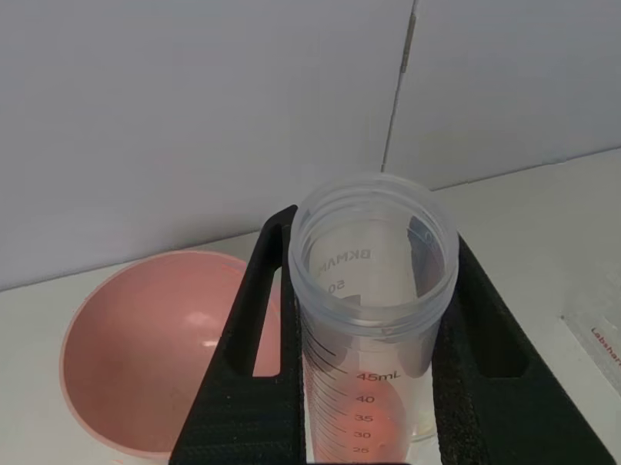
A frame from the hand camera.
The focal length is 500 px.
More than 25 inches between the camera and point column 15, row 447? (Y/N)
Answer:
N.
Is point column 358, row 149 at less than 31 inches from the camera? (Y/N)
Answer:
Y.
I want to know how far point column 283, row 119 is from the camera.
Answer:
Approximately 15.6 inches.
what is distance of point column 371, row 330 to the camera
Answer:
Approximately 3.6 inches.
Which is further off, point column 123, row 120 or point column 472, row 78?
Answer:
Point column 472, row 78.
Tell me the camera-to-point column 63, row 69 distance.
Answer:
Approximately 12.2 inches.
